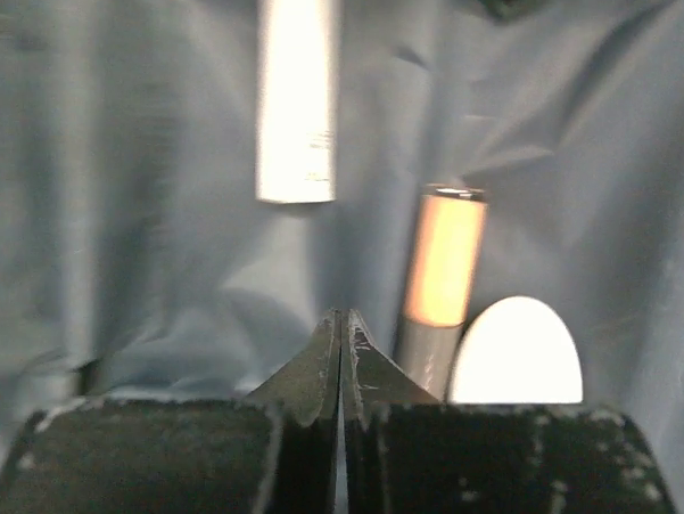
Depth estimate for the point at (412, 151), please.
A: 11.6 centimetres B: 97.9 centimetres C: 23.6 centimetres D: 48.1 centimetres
C
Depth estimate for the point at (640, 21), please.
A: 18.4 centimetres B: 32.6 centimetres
A
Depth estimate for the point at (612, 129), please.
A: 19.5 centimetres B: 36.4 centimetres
A
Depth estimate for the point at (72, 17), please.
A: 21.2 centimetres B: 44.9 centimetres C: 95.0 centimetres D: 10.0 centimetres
A
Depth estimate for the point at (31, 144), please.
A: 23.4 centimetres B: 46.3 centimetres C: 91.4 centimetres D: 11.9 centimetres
A
